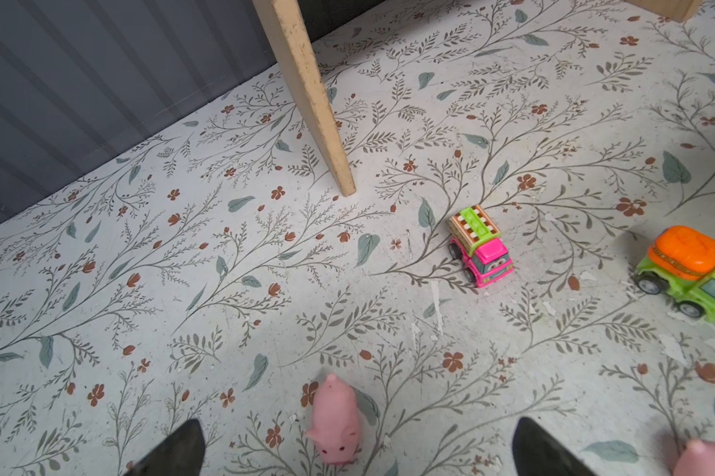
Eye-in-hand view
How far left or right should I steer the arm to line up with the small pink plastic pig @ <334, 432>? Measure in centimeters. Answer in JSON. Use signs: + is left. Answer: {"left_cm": 1.3}
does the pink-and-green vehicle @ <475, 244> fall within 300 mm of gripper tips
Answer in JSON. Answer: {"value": true}
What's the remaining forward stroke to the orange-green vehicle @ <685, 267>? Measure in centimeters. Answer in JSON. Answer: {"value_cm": 9.8}
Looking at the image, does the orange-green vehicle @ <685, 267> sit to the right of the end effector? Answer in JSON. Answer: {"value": true}
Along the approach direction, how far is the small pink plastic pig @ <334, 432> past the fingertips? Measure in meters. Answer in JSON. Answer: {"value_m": 0.063}
